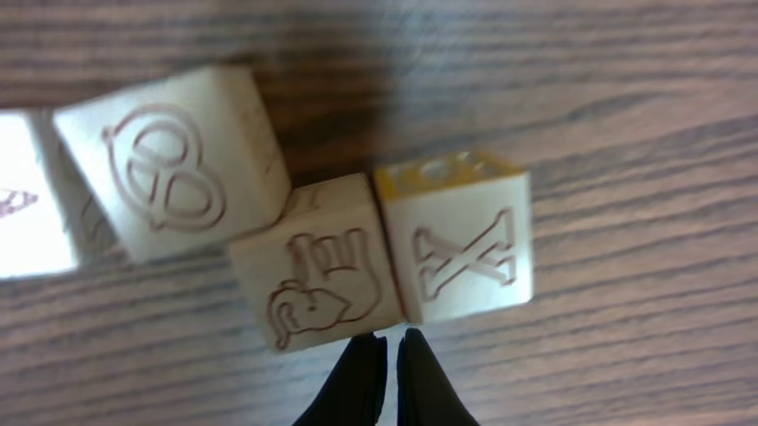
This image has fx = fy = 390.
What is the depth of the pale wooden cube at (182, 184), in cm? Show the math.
Physical span: about 3.1 cm
Edge pixels: (151, 83), (202, 246)
Span in the image = sqrt((202 - 151)^2 + (246 - 83)^2) = 171 px
Depth = focal length * physical span / span in the image = 390 * 3.1 / 171 = 7.1 cm
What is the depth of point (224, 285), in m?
0.112
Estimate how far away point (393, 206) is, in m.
0.076
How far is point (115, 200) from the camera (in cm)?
7.1
